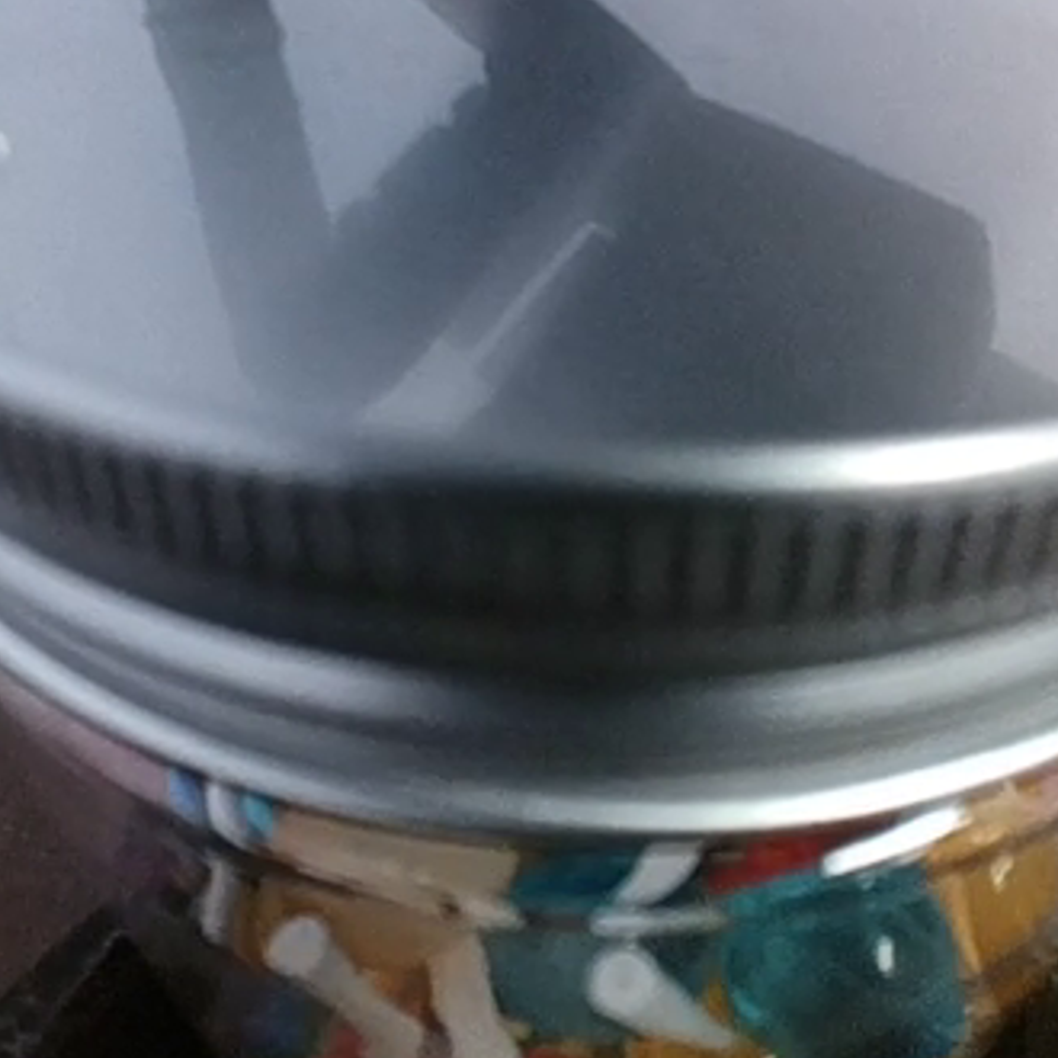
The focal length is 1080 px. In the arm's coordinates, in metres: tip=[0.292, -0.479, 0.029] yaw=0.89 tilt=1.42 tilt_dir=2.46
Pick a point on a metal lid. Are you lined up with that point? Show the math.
Metal lid: pixel (549, 277)
Going straight down, the gripper lands at: (597, 1026)
Error right in the image ≈ 0.000 m
Error up in the image ≈ -0.009 m, after correcting for the viewing angle (in raw pixels, the point is above the landing spot)
Image right, in the arm's axes = (cos(yaw), sin(yaw)) = (cos(0.89), sin(0.89)) = (0.629, 0.777)
Image up, in the arm's axes = (-sin(yaw), cos(yaw)) = (-0.777, 0.629)
Move = error right × image right + error up × image up = 0.000 × (0.629, 0.777) + (-0.009) × (-0.777, 0.629) = (0.007, -0.006) m
Target = tip + move = (0.292, -0.479) + (0.007, -0.006) = (0.299, -0.485) m
Length of the move = √(0.007² + (-0.006)²) = 0.009 m
Lined up (within 0.02 m)? 0.009 < 0.02, so yes
